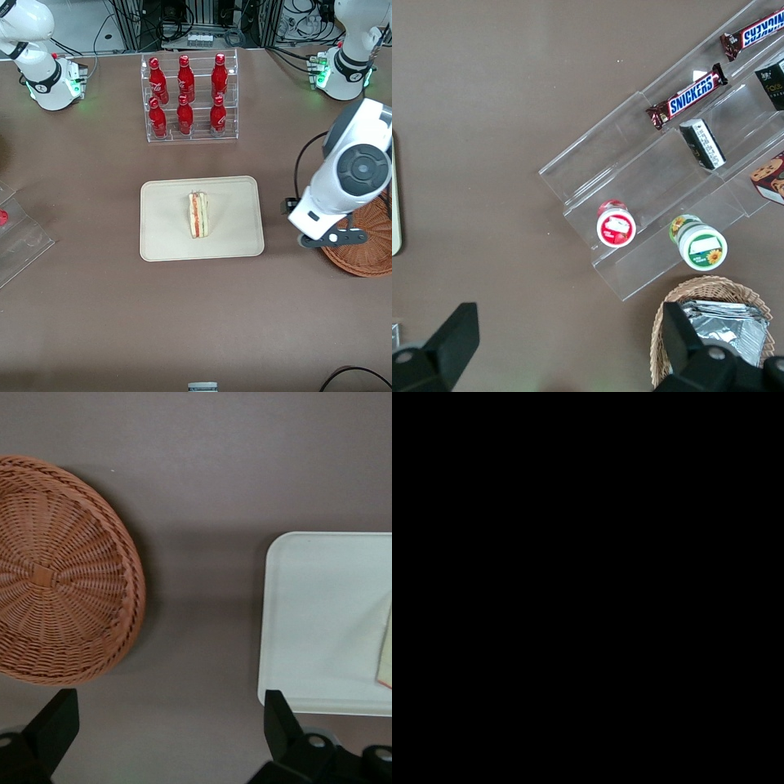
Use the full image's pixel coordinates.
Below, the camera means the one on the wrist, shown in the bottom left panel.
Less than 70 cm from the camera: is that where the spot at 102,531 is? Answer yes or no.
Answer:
Yes
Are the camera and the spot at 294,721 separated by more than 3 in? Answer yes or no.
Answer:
Yes
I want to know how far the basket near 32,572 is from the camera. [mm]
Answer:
Roughly 427 mm
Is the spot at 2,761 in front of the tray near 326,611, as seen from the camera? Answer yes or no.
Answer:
Yes
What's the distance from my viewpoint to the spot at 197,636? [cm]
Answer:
Roughly 45.0 cm
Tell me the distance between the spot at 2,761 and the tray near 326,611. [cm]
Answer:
Roughly 40.1 cm
